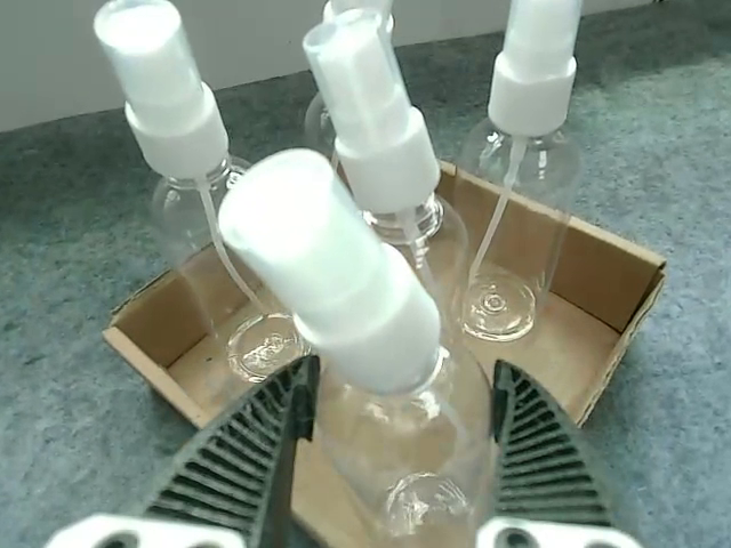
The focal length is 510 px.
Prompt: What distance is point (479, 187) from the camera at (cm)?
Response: approximately 17.5 centimeters

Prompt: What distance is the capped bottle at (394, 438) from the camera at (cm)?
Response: approximately 10.1 centimeters

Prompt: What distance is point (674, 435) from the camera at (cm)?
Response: approximately 18.9 centimeters

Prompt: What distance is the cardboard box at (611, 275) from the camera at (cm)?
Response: approximately 20.4 centimeters

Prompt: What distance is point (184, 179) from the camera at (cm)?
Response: approximately 14.1 centimeters

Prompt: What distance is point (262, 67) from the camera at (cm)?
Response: approximately 36.3 centimeters

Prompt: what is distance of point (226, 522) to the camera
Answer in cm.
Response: approximately 7.5 centimeters

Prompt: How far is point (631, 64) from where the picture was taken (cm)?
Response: approximately 33.5 centimeters

